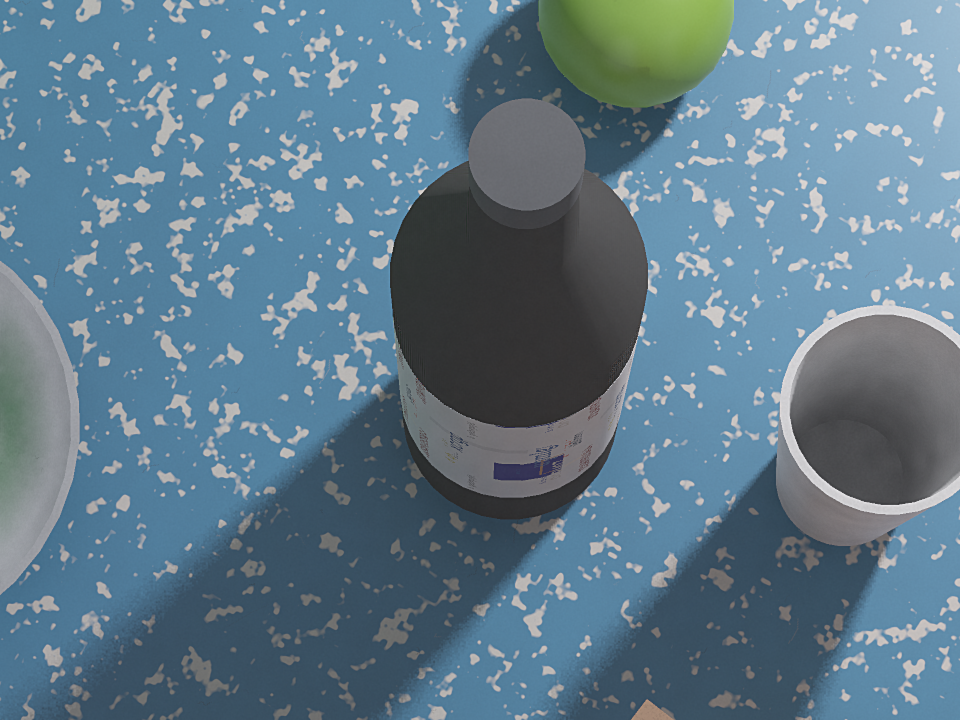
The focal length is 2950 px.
In this photo, does the spot at (875, 171) lie less than 60 inches from the point the shot was taken from? Write 1 for yes and 0 for no.
Answer: 1
In this photo, does the bottle at pixel (516, 317) lie less than 70 inches from the point the shot was taken from? Write 1 for yes and 0 for no.
Answer: 1
In this photo, does the spot at (546, 403) lie less than 54 inches from the point the shot was taken from? Write 1 for yes and 0 for no.
Answer: 1
In this photo, does the cup at pixel (869, 424) lie less than 17 inches from the point the shot was taken from? Write 1 for yes and 0 for no.
Answer: 0
In this photo, does the spot at (92, 413) lie less than 70 inches from the point the shot was taken from? Write 1 for yes and 0 for no.
Answer: 1
